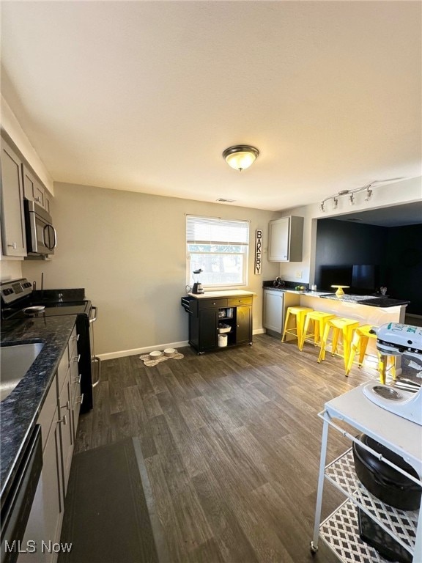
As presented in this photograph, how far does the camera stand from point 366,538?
1137 millimetres

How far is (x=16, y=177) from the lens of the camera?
5.37 ft

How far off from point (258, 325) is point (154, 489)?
3389 mm

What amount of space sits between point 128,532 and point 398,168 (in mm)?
3755

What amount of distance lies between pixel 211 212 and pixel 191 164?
5.07ft

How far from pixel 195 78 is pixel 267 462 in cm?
256

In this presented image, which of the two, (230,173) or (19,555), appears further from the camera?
(230,173)

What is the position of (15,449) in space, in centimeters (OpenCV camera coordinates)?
(-56, 48, 63)

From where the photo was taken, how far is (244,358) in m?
3.37

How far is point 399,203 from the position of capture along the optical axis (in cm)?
279

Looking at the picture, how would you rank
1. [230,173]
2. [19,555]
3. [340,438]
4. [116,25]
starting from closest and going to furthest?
[19,555]
[116,25]
[340,438]
[230,173]

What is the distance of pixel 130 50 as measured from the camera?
1074mm

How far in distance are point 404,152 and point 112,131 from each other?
101 inches

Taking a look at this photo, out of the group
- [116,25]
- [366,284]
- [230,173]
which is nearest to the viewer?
[116,25]

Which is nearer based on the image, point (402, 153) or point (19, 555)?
point (19, 555)

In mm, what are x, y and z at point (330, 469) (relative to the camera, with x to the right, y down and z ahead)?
(799, 1262, 1480)

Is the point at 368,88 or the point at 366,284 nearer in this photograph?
the point at 368,88

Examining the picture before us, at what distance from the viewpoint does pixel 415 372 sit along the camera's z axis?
124 inches

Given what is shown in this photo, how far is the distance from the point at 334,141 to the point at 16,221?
2589mm

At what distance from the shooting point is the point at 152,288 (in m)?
3.48

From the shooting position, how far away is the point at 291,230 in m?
3.95

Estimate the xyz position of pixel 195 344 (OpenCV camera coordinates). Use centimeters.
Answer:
(-24, 100, 352)

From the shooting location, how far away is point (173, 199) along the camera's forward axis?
3520 millimetres
